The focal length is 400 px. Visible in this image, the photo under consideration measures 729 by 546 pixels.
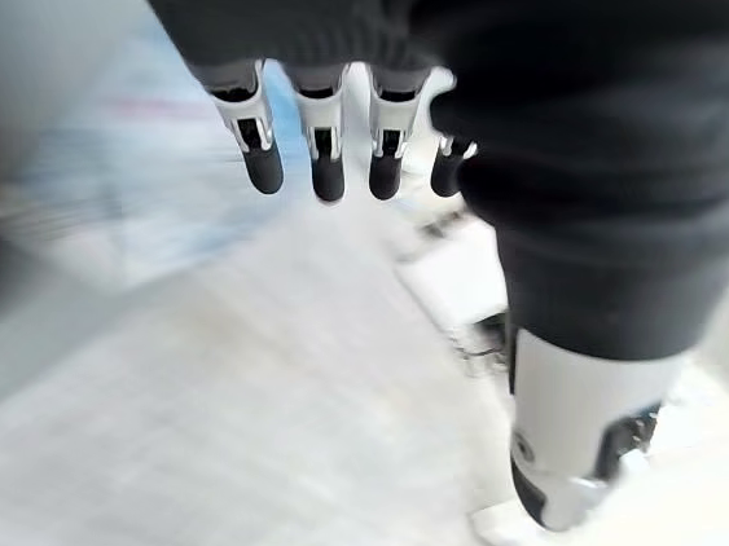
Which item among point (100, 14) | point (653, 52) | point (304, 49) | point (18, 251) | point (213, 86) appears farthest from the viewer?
point (18, 251)

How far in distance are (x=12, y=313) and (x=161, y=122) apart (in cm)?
19.4

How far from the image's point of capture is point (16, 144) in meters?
0.229

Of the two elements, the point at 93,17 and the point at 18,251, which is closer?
the point at 93,17

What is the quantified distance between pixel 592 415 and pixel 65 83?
0.876 feet

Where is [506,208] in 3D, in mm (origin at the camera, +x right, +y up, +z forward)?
(25, 11, 71)

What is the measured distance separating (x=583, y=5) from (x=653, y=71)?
0.46 inches

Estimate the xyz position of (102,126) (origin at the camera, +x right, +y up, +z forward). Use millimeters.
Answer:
(-139, 78, 224)

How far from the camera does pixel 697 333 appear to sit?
0.218 ft

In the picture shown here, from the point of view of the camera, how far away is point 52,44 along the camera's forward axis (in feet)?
0.657

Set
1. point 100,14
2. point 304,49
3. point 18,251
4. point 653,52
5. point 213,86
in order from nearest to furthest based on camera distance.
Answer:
point 653,52 → point 304,49 → point 213,86 → point 100,14 → point 18,251

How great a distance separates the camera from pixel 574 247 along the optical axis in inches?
2.63

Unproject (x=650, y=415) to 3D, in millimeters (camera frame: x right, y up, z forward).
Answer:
(84, -42, 115)

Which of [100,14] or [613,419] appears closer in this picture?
[613,419]

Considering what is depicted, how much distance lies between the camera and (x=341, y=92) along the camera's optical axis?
0.128 m

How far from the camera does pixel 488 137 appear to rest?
67 mm

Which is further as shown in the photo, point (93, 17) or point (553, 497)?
point (93, 17)

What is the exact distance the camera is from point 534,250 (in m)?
0.073

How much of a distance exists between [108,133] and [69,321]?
15.8 centimetres

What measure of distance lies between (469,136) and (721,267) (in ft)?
0.145

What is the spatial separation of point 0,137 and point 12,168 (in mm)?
18

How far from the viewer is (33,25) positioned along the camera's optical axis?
0.641 feet

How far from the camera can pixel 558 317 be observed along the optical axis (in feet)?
0.238
